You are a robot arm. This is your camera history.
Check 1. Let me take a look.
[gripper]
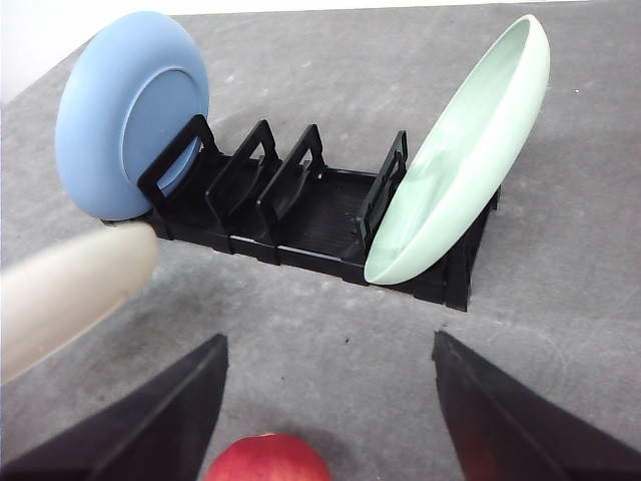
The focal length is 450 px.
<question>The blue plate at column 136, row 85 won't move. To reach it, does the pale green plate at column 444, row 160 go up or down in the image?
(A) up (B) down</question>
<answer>A</answer>
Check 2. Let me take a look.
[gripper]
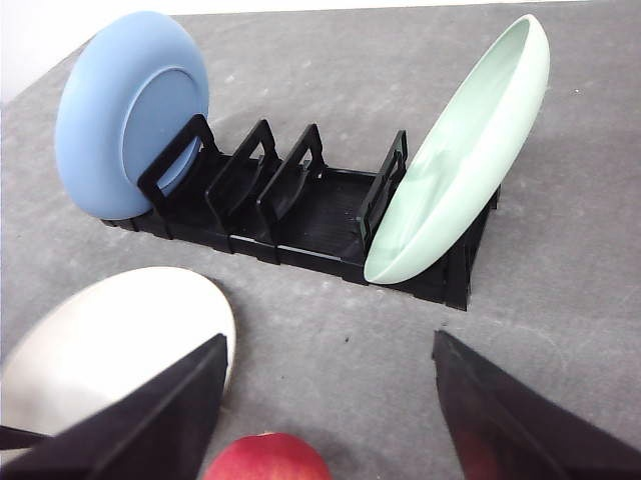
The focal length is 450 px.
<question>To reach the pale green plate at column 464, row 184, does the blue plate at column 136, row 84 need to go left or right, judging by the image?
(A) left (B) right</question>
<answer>B</answer>
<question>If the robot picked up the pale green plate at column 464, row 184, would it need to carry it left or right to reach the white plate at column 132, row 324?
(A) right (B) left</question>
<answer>B</answer>
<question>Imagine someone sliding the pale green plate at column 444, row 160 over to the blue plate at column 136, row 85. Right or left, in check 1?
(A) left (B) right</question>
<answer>A</answer>
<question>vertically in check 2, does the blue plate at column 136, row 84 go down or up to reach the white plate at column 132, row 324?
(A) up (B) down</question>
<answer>B</answer>
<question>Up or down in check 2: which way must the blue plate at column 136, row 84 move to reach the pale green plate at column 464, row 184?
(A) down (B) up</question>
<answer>A</answer>
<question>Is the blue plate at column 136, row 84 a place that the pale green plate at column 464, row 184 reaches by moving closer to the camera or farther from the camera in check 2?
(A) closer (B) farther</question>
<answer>B</answer>
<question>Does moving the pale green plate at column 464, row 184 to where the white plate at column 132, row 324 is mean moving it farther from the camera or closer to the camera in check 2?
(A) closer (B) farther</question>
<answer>B</answer>
